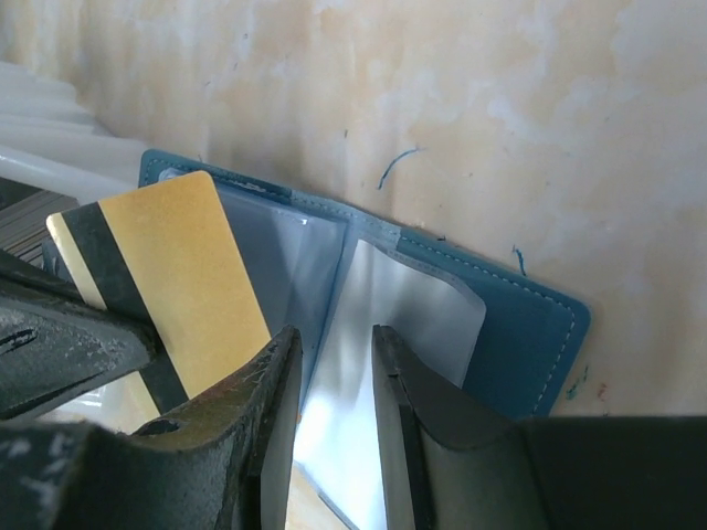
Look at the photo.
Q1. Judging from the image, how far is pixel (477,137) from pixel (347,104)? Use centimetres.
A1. Approx. 4.9 cm.

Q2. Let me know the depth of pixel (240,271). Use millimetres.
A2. Approx. 144 mm.

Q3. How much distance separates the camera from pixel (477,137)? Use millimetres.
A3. Approx. 131 mm.

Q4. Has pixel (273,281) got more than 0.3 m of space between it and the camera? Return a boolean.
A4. False

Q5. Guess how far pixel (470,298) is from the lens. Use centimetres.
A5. Approx. 13.1 cm.

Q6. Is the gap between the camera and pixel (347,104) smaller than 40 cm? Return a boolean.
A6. True

